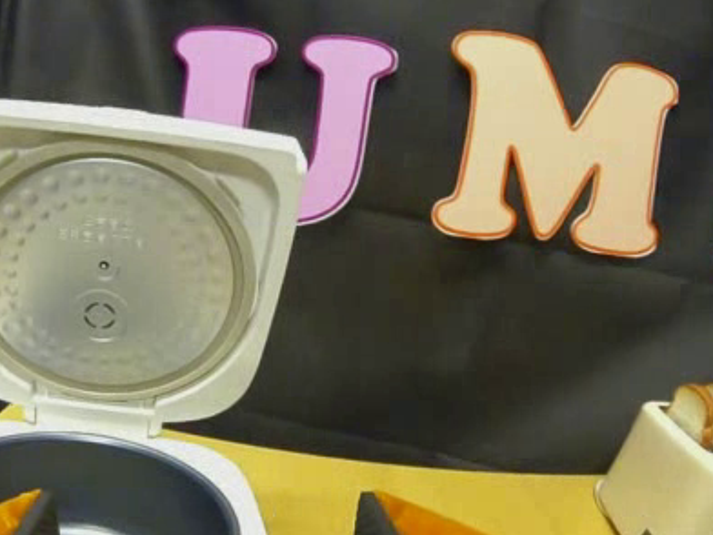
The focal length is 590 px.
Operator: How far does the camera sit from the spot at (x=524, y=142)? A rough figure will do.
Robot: 71 centimetres
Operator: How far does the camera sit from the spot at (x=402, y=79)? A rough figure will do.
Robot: 70 centimetres
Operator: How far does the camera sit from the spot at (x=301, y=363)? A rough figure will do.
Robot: 78 centimetres
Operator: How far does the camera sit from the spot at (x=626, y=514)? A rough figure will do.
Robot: 57 centimetres
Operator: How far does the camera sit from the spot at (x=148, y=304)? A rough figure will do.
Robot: 35 centimetres
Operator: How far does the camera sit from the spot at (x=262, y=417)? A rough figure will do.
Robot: 79 centimetres
